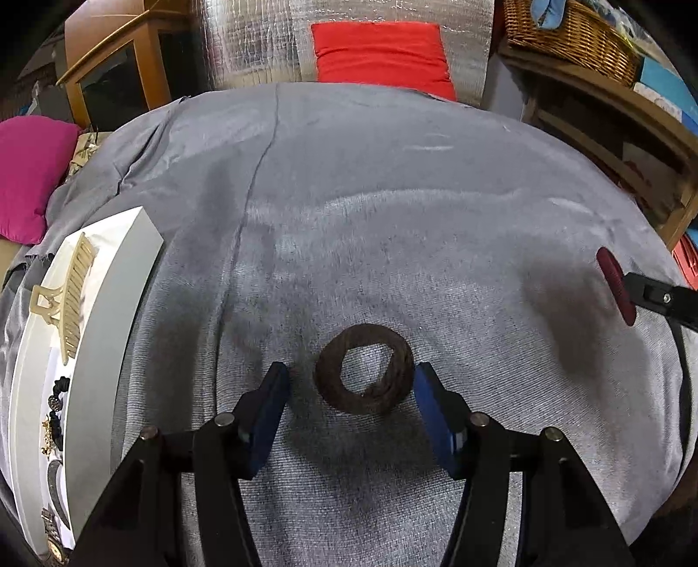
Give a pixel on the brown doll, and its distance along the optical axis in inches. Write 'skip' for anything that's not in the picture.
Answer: skip
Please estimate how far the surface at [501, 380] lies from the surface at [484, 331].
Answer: 1.2 inches.
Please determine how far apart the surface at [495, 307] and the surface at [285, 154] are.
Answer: 11.6 inches.
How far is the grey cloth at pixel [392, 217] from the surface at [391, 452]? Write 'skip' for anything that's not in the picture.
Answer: 6.5 inches.
